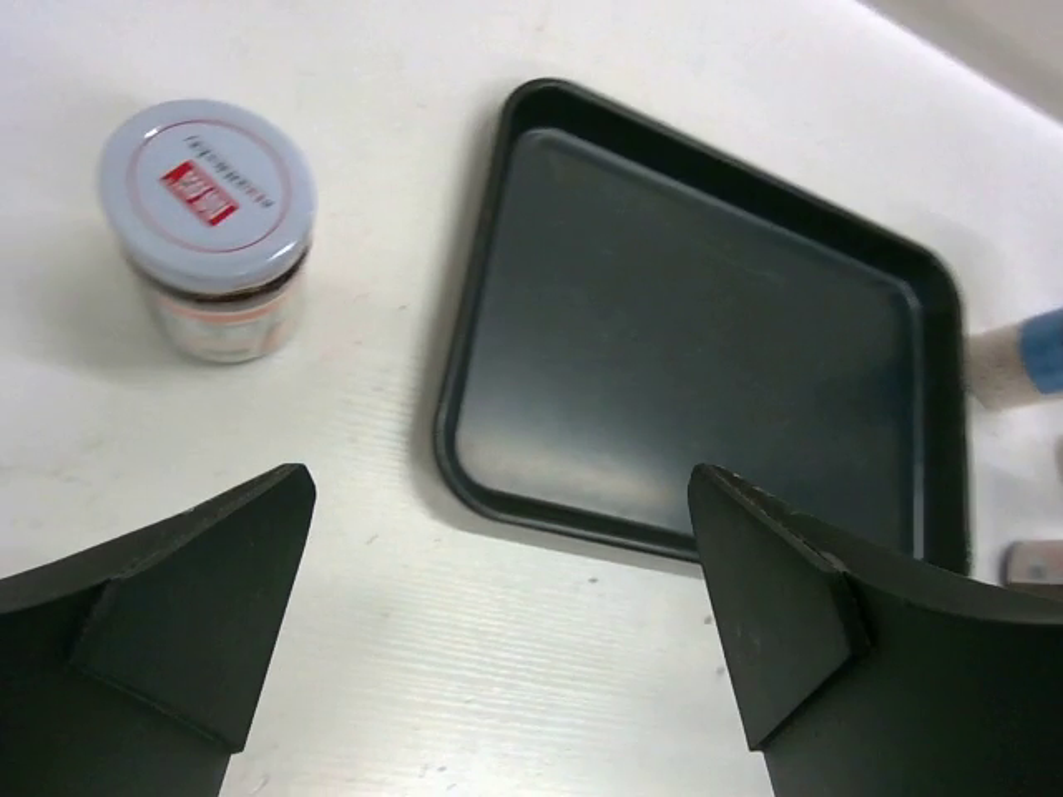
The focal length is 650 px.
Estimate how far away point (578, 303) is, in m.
0.350
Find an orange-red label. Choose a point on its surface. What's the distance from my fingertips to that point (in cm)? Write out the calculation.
Where the fingertips would meet: pixel (498, 480), depth ≈ 14.9 cm
Orange-red label: pixel (190, 183), depth ≈ 19.5 cm
Forward = object depth - fingertip depth = 19.5 - 14.9 = 4.6 cm
Right of the fingertips ≈ -9.5 cm
Down from the fingertips ≈ -8.5 cm
Total distance = sqrt(forward^2 + right^2 + down^2) = sqrt(4.6^2 + (-9.5)^2 + (-8.5)^2) = 13.6 cm
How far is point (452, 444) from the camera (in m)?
0.305
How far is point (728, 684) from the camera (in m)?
0.337
